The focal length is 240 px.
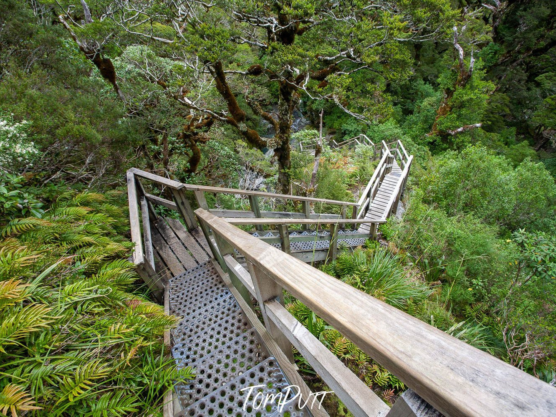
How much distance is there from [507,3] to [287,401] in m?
28.1

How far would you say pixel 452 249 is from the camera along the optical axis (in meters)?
5.43

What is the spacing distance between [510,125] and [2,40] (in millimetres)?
29458

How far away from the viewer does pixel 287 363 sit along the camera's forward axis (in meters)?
1.47

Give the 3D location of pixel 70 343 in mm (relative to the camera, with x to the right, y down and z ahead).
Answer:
(-1091, 714, 1305)

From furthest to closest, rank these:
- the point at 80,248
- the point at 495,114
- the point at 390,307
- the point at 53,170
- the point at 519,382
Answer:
the point at 495,114
the point at 53,170
the point at 80,248
the point at 390,307
the point at 519,382

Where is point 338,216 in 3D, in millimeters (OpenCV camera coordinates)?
(1538, 214, 5941)

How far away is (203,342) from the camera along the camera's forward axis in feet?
6.03

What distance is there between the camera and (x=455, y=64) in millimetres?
15441

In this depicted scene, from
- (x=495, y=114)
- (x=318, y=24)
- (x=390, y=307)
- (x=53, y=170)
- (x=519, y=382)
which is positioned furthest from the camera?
(x=495, y=114)

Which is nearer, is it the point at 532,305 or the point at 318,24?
the point at 532,305

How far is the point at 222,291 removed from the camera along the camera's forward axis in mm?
2334

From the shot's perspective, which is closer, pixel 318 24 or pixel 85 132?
pixel 85 132

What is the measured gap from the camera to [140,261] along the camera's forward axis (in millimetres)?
2205

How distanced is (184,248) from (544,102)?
24486 millimetres

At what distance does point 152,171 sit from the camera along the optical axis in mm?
5633

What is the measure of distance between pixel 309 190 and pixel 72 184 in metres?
6.06

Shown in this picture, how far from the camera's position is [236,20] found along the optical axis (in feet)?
20.7

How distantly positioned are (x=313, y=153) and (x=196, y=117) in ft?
23.0

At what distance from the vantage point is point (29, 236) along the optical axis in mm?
1915

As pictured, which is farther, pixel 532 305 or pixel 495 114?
pixel 495 114

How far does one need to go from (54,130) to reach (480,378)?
175 inches

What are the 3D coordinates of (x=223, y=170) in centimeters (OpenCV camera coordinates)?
(-193, -138, 870)
